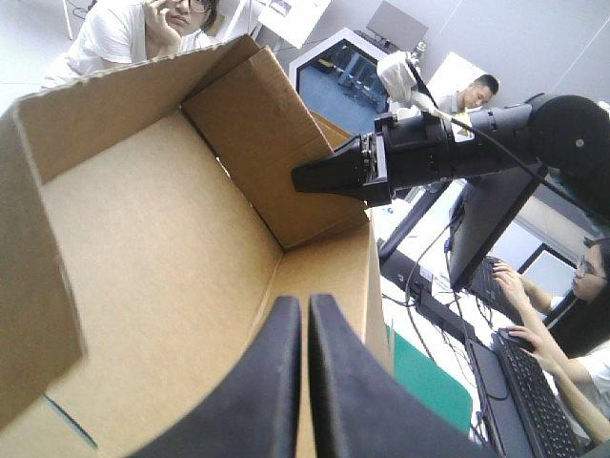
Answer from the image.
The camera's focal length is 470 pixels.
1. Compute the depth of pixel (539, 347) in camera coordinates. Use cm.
121.7cm.
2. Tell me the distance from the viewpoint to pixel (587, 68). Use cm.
292.4cm.
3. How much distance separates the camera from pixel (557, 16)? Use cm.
291.3cm.
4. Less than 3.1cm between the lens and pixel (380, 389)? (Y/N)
N.
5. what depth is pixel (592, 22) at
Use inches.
113.1in.
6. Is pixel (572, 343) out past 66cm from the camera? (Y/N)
Y.
